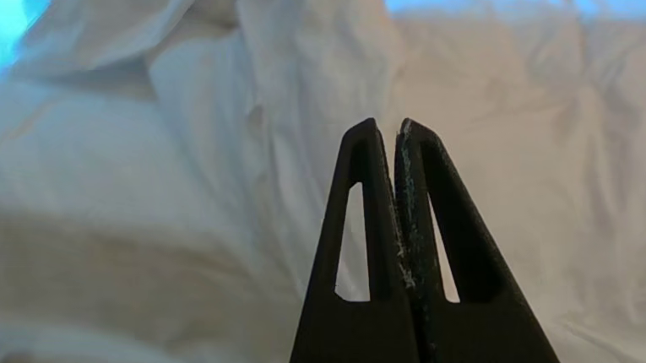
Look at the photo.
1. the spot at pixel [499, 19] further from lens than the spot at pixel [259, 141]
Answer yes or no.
yes
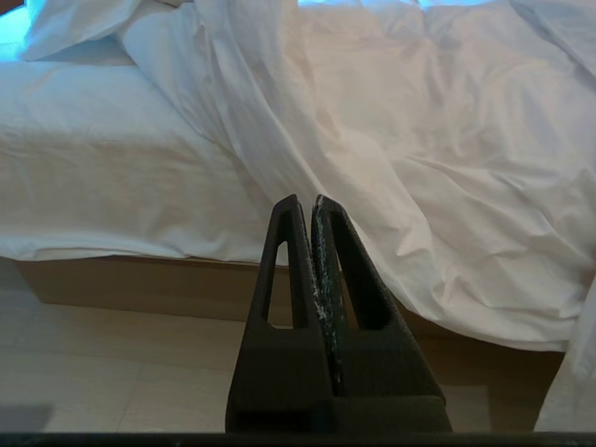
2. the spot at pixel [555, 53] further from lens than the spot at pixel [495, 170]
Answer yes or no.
yes
